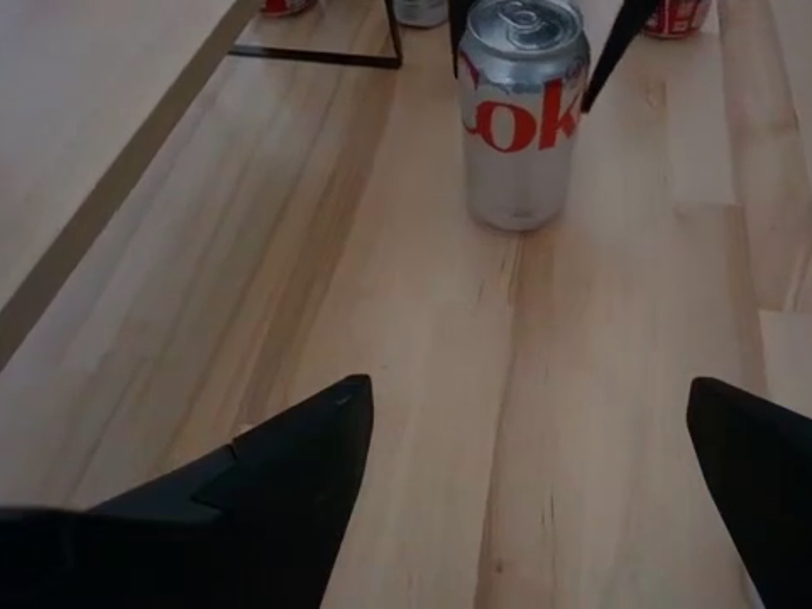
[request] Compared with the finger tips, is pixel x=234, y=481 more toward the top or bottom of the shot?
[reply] bottom
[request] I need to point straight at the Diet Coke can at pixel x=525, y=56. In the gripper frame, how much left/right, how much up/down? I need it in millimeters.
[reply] right 7 mm, up 79 mm
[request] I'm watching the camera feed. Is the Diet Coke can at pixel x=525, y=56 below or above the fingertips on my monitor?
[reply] above
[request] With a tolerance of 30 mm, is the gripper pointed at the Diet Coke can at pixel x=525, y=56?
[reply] nope
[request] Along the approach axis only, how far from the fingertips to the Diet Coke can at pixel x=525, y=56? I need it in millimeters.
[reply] 175 mm
